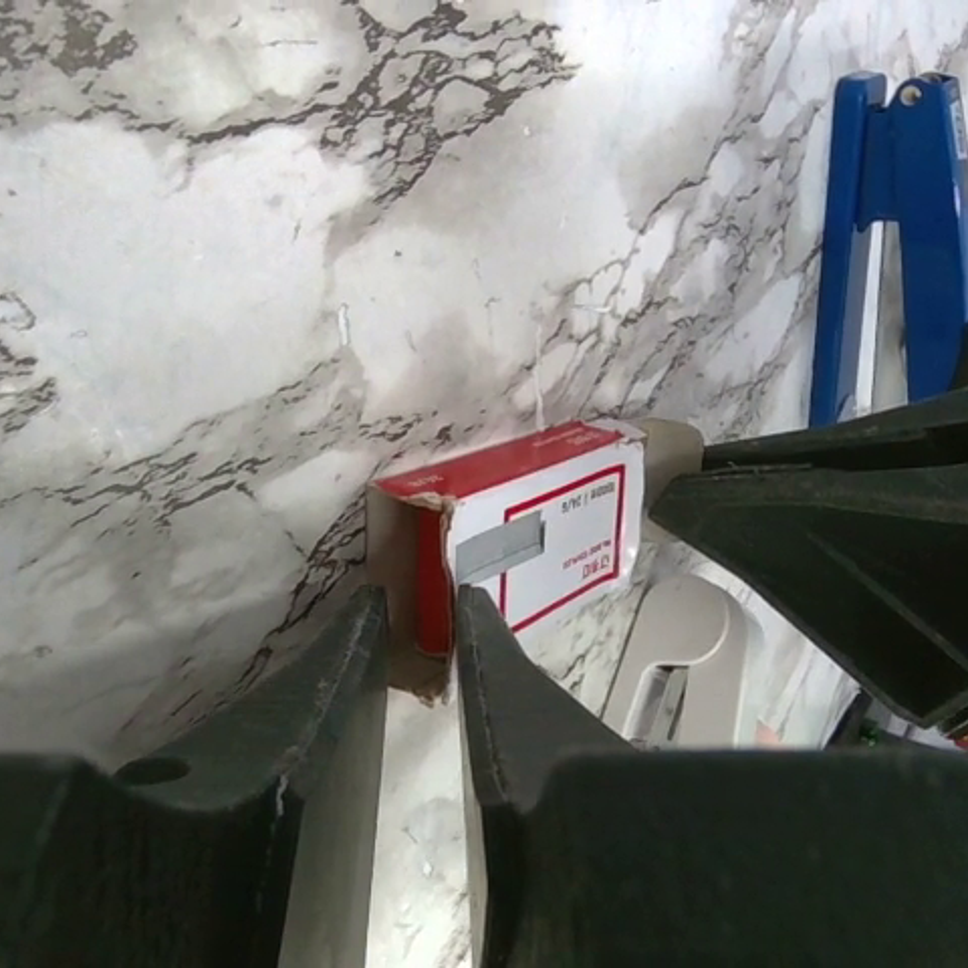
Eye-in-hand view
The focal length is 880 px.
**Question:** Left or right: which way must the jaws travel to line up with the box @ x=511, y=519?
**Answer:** Right.

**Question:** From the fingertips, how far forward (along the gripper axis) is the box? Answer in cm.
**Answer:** Roughly 1.9 centimeters.

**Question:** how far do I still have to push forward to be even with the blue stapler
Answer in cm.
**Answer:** Roughly 19.6 centimeters.

